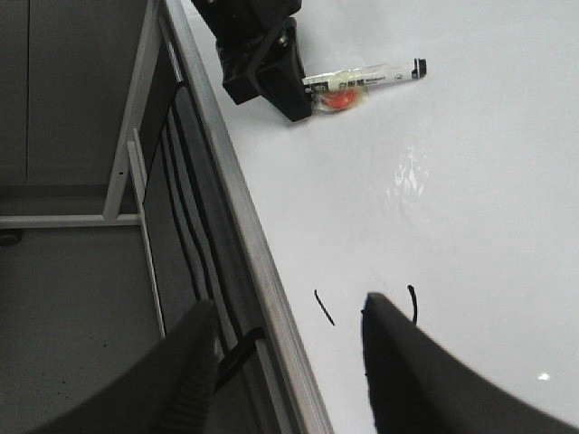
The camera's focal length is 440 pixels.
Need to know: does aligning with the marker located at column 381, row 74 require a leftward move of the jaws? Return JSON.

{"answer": false}

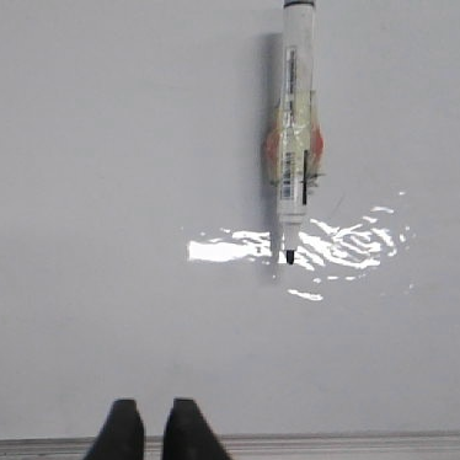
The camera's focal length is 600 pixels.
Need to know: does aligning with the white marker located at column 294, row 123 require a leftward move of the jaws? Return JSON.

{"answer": false}

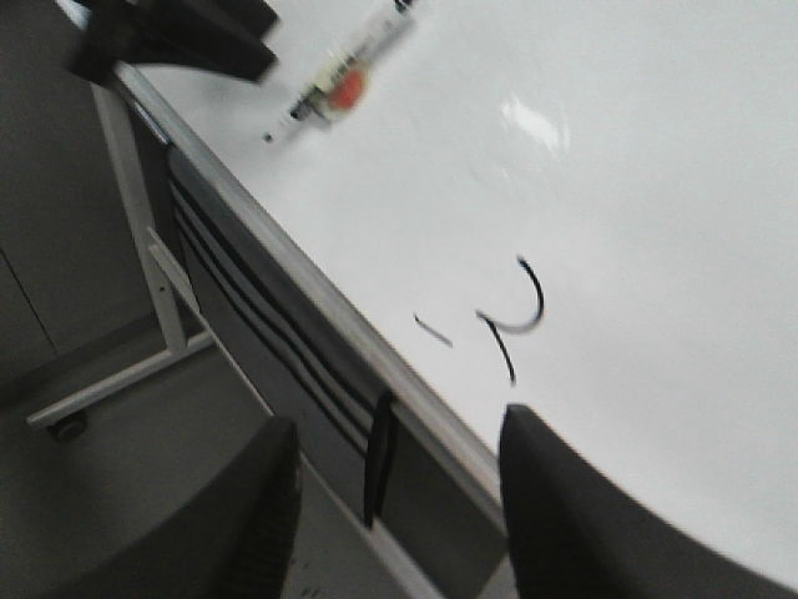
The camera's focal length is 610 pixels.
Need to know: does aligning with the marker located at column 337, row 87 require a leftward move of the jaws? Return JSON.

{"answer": true}

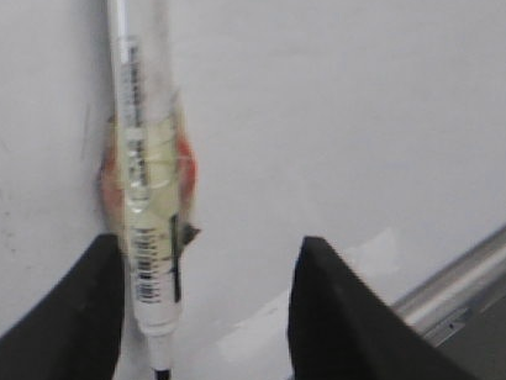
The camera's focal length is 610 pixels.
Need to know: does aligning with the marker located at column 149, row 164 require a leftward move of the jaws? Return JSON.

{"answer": true}

